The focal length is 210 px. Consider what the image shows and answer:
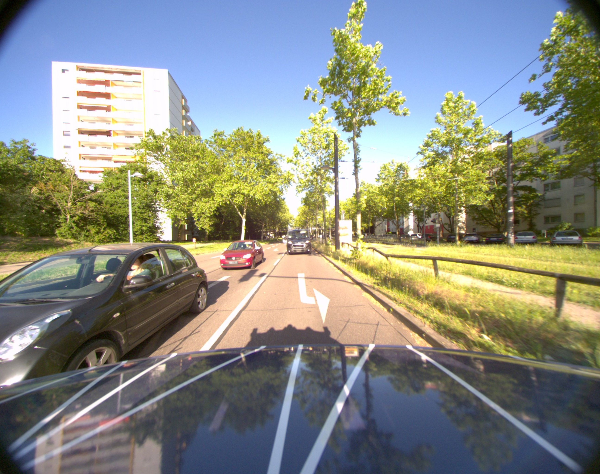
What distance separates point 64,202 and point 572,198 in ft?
217

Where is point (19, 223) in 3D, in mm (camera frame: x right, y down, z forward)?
(-22193, -1221, 16580)

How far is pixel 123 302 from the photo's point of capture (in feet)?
8.19

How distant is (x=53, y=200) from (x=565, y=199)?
6734 cm

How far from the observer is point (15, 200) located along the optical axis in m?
16.9

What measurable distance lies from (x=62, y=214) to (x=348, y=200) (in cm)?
5181

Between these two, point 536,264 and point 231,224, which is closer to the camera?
point 536,264

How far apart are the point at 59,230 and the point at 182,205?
43.4 feet

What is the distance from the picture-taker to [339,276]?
848 cm

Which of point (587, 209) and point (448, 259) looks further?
point (587, 209)

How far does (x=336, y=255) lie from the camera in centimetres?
1295

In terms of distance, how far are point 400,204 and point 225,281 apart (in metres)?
44.8

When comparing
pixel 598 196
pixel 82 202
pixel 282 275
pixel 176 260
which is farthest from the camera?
pixel 598 196

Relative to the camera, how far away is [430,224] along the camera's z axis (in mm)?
64065

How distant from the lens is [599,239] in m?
22.9

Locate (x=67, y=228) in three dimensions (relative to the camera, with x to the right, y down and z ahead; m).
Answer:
(-20.75, -0.96, 18.75)

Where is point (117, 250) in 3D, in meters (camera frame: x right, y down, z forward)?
(-17.70, 1.07, 20.24)

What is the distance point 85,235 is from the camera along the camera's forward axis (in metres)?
20.1

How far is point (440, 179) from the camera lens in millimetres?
35498

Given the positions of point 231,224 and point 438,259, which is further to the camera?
point 231,224

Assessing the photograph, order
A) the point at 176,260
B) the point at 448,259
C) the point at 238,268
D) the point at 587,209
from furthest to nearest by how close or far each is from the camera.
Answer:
the point at 587,209, the point at 448,259, the point at 238,268, the point at 176,260

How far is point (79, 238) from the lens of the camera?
1944 cm

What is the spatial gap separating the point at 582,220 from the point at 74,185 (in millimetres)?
65207
